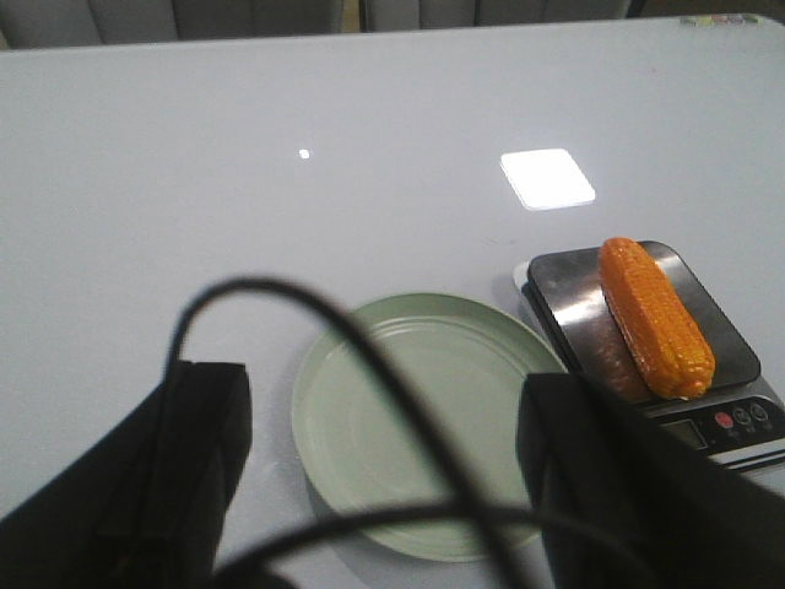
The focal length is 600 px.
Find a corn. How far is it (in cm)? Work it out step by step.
Position in the image: (666, 342)
Edges: (608, 241), (695, 396)
Apparent size = √((695 - 608)² + (396 - 241)²) = 178 px
Real size ≈ 12.8 cm
Distance = focal length × real size / apparent size = 600 × 12.8 / 178 = 43.1 cm
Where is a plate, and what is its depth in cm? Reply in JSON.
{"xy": [467, 356], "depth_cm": 45.4}
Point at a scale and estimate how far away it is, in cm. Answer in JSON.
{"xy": [734, 423], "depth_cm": 41.7}
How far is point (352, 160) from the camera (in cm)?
62.5
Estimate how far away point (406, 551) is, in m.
0.340
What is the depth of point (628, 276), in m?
0.434
